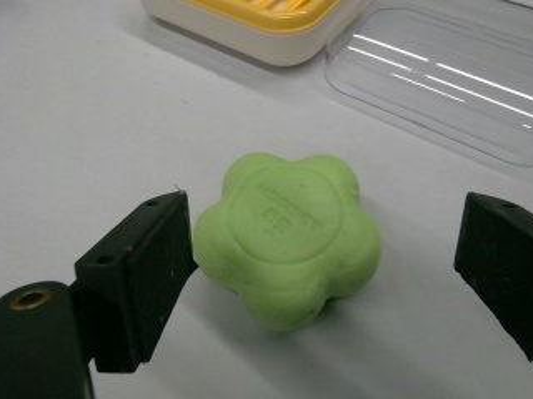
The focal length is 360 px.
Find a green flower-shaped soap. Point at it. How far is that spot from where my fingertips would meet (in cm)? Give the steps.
Where the fingertips would meet: at (320, 227), depth ≈ 11.2 cm
Green flower-shaped soap: at (288, 238), depth ≈ 11.5 cm
Ahead = object depth - fingertip depth = 11.5 - 11.2 = 0.3 cm
Right of the fingertips ≈ -1.0 cm
Down from the fingertips ≈ 0.4 cm
Distance = √(ahead² + right² + down²) = √(0.3² + (-1.0)² + 0.4²) = 1.1 cm
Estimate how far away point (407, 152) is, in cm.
17.8
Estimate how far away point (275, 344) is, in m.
0.133
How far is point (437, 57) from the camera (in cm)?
21.4
